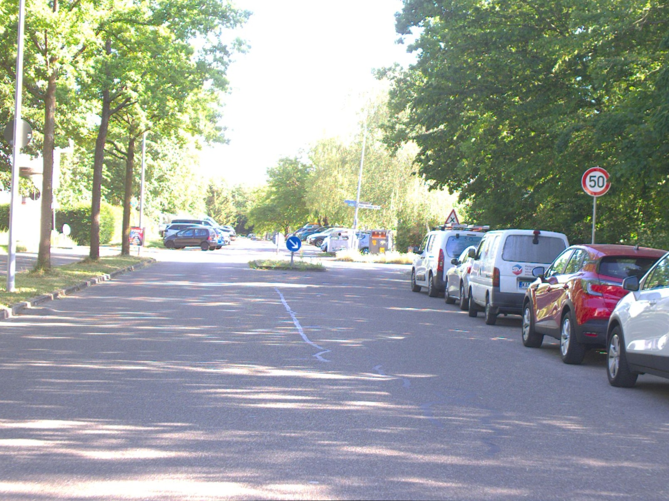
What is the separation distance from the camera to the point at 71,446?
994 centimetres

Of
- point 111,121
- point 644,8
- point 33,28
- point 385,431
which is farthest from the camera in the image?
point 111,121

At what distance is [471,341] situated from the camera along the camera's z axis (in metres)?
21.2

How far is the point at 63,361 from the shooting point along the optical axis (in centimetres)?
1604

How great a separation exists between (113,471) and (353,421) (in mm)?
2976

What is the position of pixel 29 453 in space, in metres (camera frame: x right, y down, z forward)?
(-2.06, 1.36, 9.67)

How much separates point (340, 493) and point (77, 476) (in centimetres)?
169

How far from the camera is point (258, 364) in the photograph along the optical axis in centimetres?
1618

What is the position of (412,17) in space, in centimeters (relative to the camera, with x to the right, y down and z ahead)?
(264, -780, 4816)

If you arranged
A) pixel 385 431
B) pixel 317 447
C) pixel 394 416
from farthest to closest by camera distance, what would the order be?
pixel 394 416 → pixel 385 431 → pixel 317 447

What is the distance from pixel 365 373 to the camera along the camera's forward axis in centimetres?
1538

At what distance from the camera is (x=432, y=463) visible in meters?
9.43

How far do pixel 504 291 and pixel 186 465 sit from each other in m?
17.2

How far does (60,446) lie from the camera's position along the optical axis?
391 inches

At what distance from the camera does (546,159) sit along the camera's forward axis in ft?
112

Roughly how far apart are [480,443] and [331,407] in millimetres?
2125

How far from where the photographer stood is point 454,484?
8.84m

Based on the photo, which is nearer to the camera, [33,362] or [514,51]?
[33,362]

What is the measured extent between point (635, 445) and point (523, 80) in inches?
994

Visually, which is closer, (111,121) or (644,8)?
(644,8)

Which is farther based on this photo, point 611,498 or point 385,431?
point 385,431

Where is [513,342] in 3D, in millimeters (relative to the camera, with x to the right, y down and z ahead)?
(2701, 1383, 21662)

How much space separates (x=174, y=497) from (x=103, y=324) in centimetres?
1406
